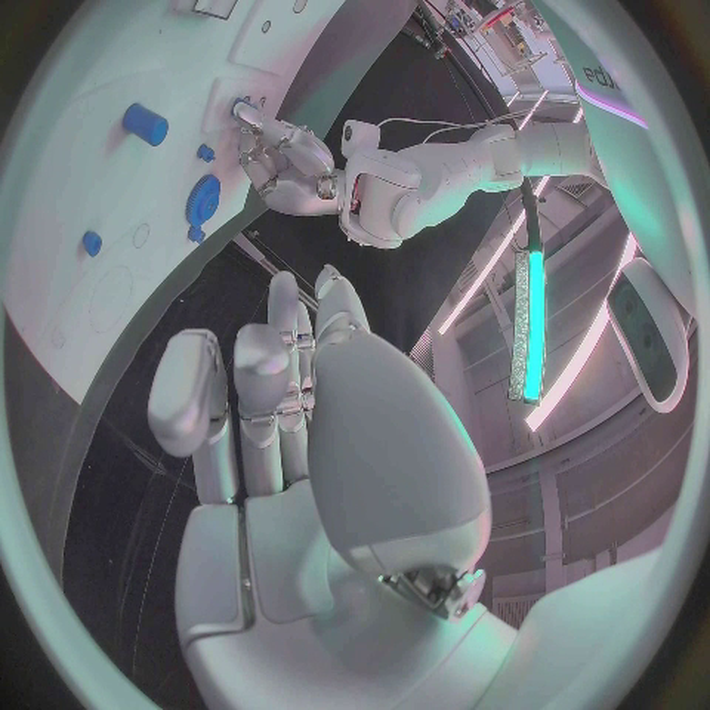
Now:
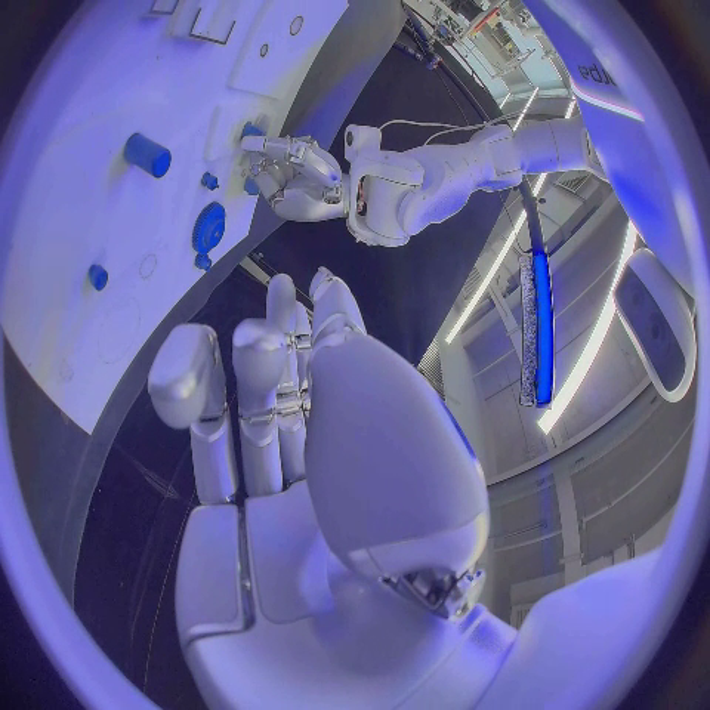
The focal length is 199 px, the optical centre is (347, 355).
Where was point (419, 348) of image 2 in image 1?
[411, 337]
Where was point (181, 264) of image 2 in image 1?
[174, 235]
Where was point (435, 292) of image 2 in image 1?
[430, 282]
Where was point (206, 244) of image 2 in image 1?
[199, 217]
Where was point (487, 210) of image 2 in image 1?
[486, 209]
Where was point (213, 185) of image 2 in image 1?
[209, 157]
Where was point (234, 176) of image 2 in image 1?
[231, 149]
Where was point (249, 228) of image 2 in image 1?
[244, 203]
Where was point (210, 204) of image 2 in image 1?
[205, 177]
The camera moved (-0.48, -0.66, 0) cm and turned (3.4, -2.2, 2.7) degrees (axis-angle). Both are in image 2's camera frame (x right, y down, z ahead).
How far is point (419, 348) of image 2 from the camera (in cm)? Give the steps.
Same point in image 1: (411, 337)
Lens distortion: small
Without the rotation = (411, 337) rotated by (-3.4, 2.2, -2.7) degrees = (419, 345)
Disparity in y = 345 − 348 = -3 px, too small to triangulate
Estimated depth ≈ 143.0 cm
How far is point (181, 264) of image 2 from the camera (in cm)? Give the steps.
Same point in image 1: (174, 235)
Lens distortion: too large to triangulate
Estimated depth ≈ 20.4 cm
